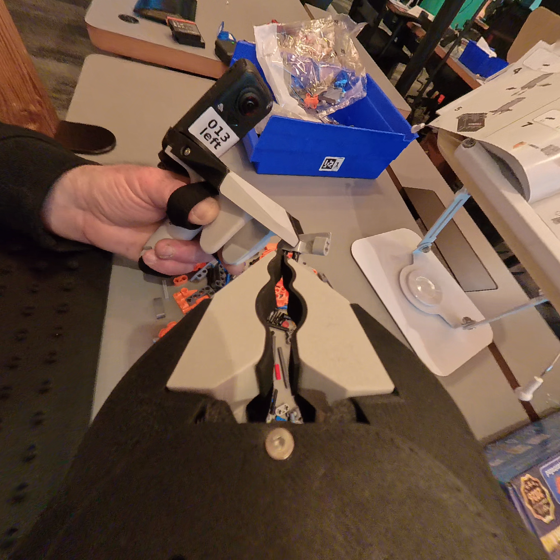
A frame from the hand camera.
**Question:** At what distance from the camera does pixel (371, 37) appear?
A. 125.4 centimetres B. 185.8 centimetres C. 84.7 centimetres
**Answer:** B

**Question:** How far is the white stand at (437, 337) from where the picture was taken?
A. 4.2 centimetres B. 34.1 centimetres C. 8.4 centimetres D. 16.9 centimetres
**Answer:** B

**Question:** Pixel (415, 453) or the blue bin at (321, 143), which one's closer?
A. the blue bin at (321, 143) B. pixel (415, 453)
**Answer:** B

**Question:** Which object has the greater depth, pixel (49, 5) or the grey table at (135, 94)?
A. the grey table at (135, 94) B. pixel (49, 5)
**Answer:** B

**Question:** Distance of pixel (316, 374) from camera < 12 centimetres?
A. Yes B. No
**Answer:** A

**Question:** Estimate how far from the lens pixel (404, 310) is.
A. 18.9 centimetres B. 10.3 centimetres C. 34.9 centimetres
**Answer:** C

